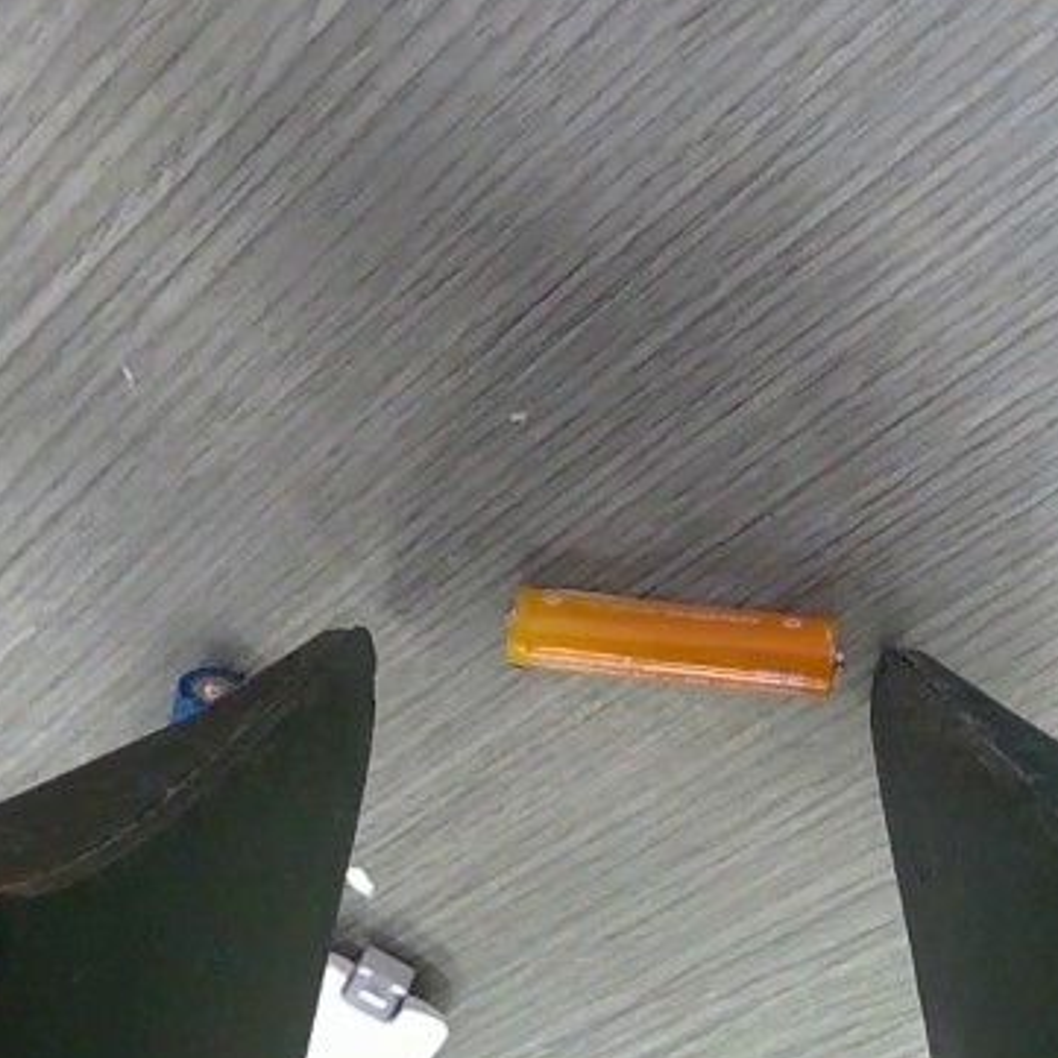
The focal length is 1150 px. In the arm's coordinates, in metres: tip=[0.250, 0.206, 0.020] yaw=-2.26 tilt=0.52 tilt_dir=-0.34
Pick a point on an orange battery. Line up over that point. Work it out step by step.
Orange battery: pixel (572, 631)
Spot straight below the gripper: (618, 673)
Gap right in the picture ≈ -0.005 m
Gap up in the picture ≈ 0.006 m
Picture right, in the arm's axes = (cos(yaw), sin(yaw)) = (cos(-2.26), sin(-2.26)) = (-0.636, -0.772)
Picture up, in the arm's axes = (-sin(yaw), cos(yaw)) = (0.772, -0.636)
Move = gap right * picture right + gap up * picture up = -0.005 * (-0.636, -0.772) + 0.006 * (0.772, -0.636) = (0.008, 0.000) m
New position = tip + move = (0.250, 0.206) + (0.008, 0.000) = (0.258, 0.206) m
Length of the move = sqrt(0.008^2 + 0.000^2) = 0.008 m
Lined up to begin with (within 0.02 m)? 0.008 < 0.02, so yes
